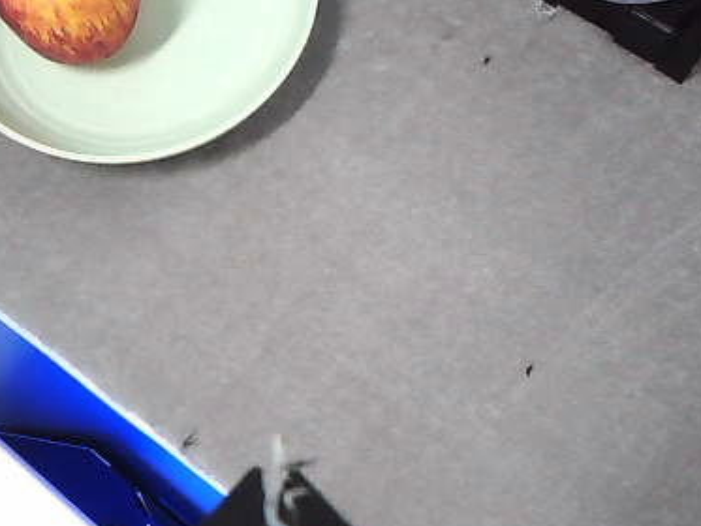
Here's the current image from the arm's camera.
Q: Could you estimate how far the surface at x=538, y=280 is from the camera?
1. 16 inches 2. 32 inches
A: 1
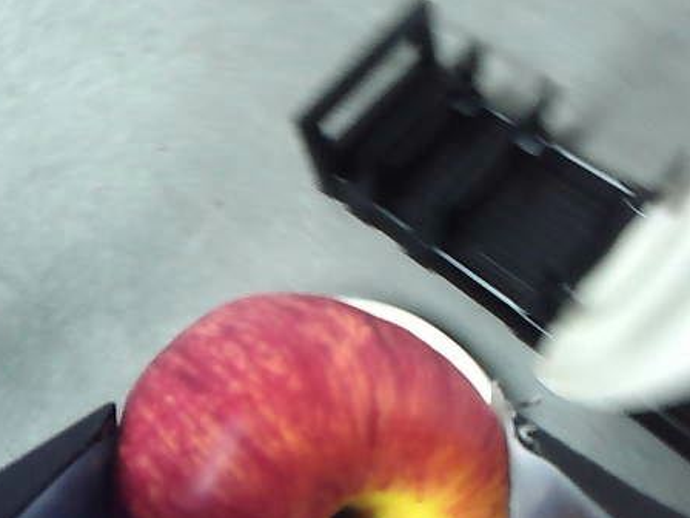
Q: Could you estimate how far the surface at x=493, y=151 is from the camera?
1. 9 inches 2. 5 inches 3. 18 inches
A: 3
